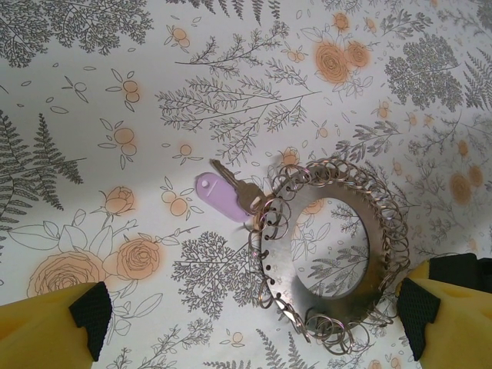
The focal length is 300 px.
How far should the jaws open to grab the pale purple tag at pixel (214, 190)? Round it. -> 2cm
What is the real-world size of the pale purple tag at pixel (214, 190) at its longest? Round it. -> 4cm
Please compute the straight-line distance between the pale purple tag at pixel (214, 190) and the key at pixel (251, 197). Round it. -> 3cm
